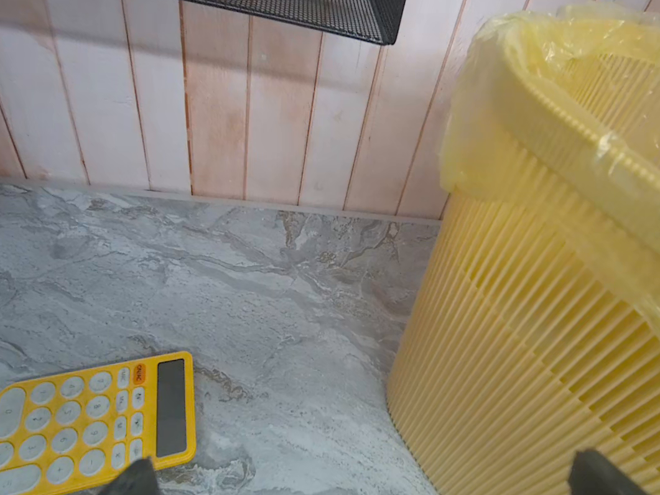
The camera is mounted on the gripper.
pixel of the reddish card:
not found
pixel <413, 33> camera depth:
42.7 centimetres
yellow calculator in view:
Y
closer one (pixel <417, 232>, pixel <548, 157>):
pixel <548, 157>
